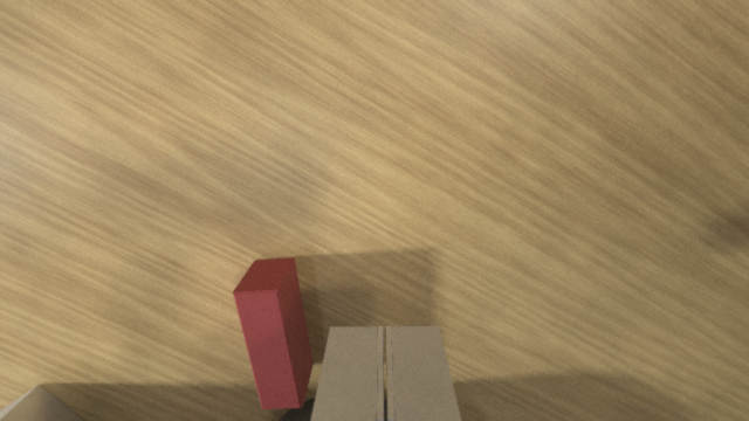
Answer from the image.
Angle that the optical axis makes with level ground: 69°
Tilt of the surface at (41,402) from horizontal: 90°
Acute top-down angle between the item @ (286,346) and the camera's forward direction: 10°
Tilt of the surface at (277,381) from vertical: 90°
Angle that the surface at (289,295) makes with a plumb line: 0°
